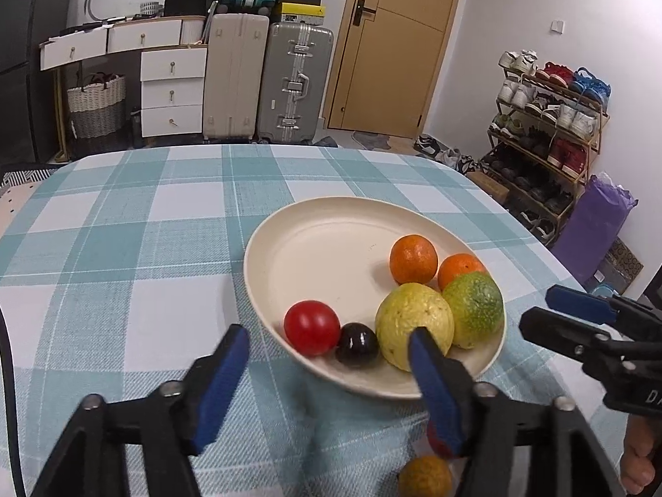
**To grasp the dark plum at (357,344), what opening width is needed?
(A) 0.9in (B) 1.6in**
A

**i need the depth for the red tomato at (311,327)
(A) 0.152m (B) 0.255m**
A

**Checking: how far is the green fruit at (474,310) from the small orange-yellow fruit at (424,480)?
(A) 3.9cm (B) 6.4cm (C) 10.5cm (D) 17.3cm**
C

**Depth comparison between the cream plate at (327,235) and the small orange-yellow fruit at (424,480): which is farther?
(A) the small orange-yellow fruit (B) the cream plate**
B

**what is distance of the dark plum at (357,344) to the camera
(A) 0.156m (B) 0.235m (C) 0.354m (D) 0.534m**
A

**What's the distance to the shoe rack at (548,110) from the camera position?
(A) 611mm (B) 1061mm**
B

